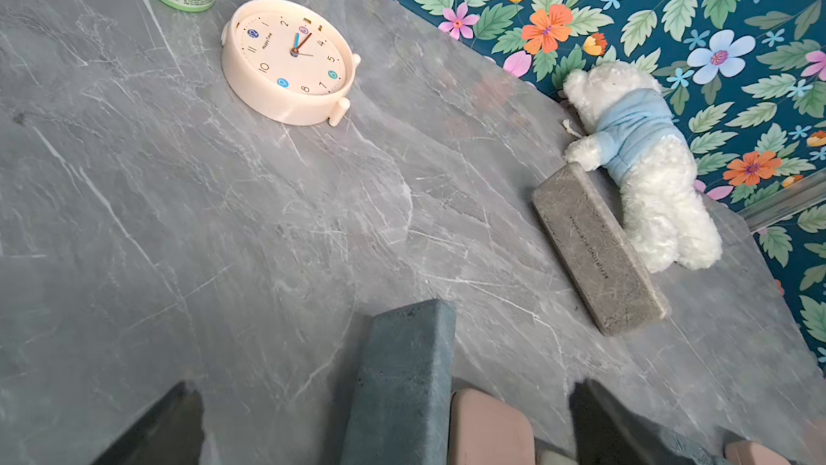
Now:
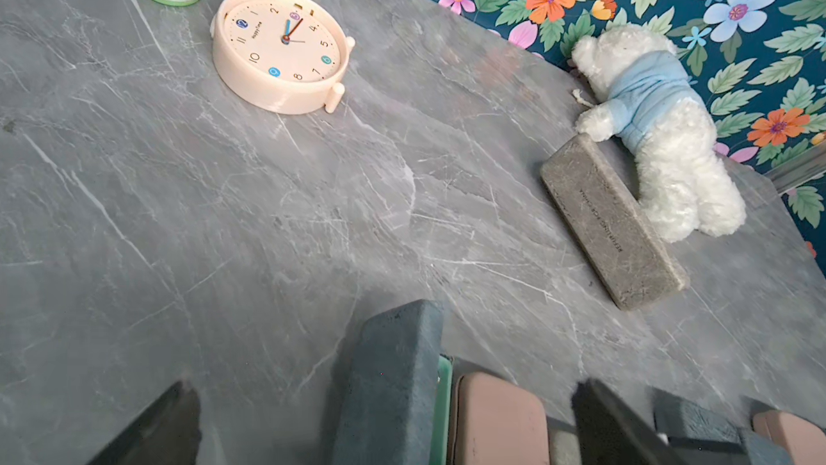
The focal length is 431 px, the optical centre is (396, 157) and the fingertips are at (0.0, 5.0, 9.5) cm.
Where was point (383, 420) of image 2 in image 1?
[400, 414]
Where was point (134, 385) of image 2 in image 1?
[134, 385]
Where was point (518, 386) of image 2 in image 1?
[507, 404]
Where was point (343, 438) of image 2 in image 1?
[356, 432]
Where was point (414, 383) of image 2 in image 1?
[433, 378]
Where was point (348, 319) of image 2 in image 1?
[345, 330]
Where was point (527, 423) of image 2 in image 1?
[516, 439]
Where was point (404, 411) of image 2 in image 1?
[424, 405]
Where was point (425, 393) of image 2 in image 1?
[442, 389]
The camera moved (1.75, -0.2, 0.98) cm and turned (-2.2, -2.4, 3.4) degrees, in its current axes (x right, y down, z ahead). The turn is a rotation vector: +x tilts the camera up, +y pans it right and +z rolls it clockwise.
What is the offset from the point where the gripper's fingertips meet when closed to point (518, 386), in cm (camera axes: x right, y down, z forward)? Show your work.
In image 1: (507, 404)
Lens distortion: small
With the camera's turn undone = (507, 404) rotated by (2.2, 2.4, -3.4) degrees = (538, 378)
Parallax in x = 538 - 518 = 20 px
Pixels from centre = 538 - 396 = 142 px
Depth = (focal length * move right - pixels from centre * move ahead) / parallax = (431 * 1.75 - 142 * 0.98) / 20 = (754.25 - 139.16) / 20 = 615.09 / 20 = 30.8 cm
Right of the camera: about 8.8 cm
Down from the camera: about 15.4 cm
Offset = (right, down, depth) - fingertips = (8.8, 15.4, 30.8) - (0.0, 5.0, 9.5) = (8.8, 10.4, 21.3) cm
Is that point where the fingertips would close? no
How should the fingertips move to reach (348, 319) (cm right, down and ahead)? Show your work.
In image 1: (345, 330)
Lens distortion: small
With the camera's turn undone = (345, 330) rotated by (2.2, 2.4, -3.4) degrees = (373, 313)
Parallax in x = 373 - 348 = 25 px
Pixels from centre = 373 - 396 = -23 px
Depth = (focal length * move right - pixels from centre * move ahead) / parallax = (431 * 1.75 - (-23) * 0.98) / 25 = (754.25 - (-22.54)) / 25 = 776.79 / 25 = 31.1 cm
Right of the camera: about -3.5 cm
Down from the camera: about 11.0 cm
Offset = (right, down, depth) - fingertips = (-3.5, 11.0, 31.1) - (0.0, 5.0, 9.5) = (-3.5, 6.0, 21.6) cm
Is that point where the fingertips would close? no
